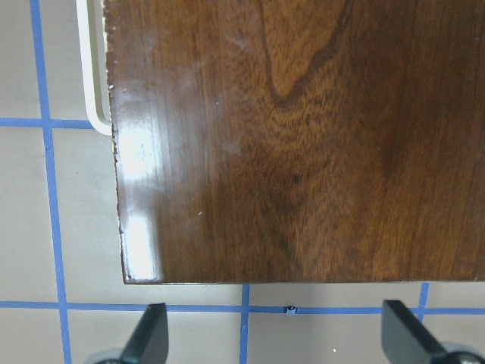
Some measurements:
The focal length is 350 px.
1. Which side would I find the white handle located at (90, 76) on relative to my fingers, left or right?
Looks like left.
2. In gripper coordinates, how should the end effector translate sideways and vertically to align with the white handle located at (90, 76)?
The sideways and vertical offset from the gripper's axis to the white handle located at (90, 76) is 0.125 m left and 0.124 m up.
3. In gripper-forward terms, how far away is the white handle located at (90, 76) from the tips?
The white handle located at (90, 76) is 0.109 m ahead.
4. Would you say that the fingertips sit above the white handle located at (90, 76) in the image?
No.
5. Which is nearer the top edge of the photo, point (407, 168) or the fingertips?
Point (407, 168) is nearer the top of the photo than the fingertips.
